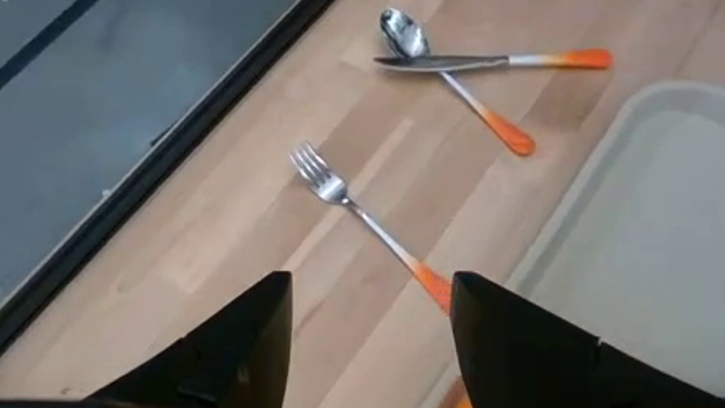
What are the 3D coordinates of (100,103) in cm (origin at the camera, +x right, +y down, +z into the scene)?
(-87.4, -33.4, 166.8)

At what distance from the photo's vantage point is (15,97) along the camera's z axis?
5.513 feet

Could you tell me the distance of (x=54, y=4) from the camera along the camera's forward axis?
1.872m

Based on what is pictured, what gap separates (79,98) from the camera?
1675 mm

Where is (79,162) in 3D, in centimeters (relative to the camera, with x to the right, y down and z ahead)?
(-89.1, -13.1, 156.7)

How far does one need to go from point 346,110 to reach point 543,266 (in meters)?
0.234

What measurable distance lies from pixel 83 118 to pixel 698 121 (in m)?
1.673

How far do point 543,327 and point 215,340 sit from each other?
1.89 inches

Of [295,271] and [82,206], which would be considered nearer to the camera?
[295,271]

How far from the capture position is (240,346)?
7.0cm

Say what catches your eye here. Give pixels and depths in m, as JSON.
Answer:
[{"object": "fork", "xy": [360, 216], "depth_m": 0.480}]

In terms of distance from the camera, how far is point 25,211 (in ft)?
4.903

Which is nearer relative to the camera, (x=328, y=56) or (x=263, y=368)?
(x=263, y=368)

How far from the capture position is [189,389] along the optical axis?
0.193ft

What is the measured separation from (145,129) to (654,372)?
1.736 m

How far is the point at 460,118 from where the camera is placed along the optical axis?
1.729 ft

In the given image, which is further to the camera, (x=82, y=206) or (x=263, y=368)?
(x=82, y=206)

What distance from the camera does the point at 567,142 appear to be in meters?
0.514
